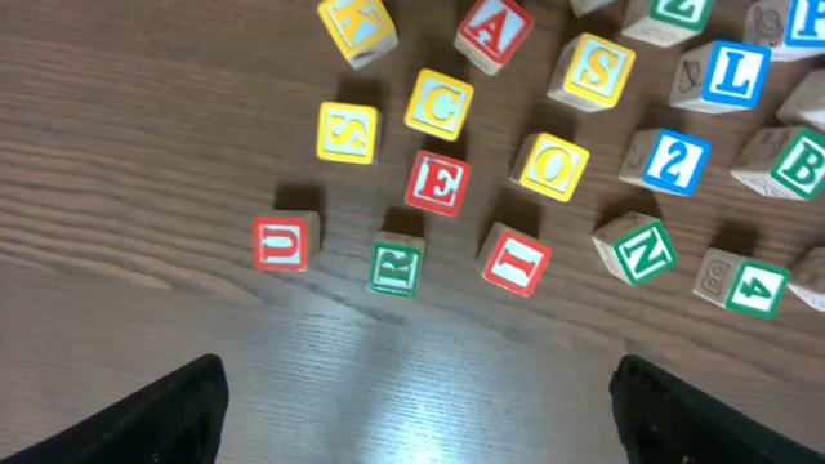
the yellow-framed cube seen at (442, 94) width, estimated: 2.9 cm
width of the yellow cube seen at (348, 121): 3.2 cm
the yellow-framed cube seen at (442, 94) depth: 21.8 cm
